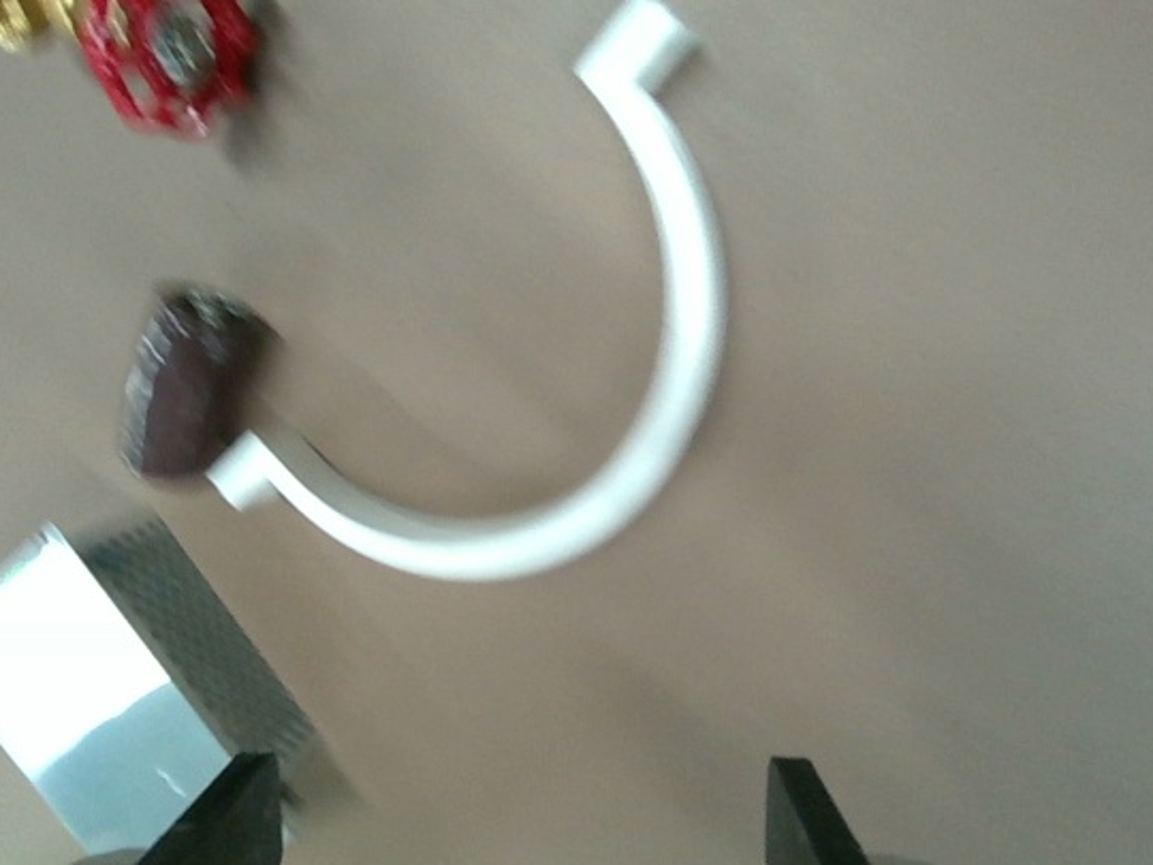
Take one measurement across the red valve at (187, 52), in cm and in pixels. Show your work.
Physical size ≈ 4.6 cm
Edges: (84, 52), (253, 52)
Size in the image = 253 - 84 = 169 px
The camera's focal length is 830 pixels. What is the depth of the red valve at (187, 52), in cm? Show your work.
Depth = focal length * physical size / size in the image = 830 * 4.6 / 169 = 22.6 cm
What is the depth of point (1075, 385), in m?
0.215
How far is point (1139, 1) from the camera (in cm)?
18.9
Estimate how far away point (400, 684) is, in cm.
30.4
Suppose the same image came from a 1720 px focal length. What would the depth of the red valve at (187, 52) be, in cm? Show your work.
Depth = focal length * physical size / size in the image = 1720 * 4.6 / 169 = 46.8 cm
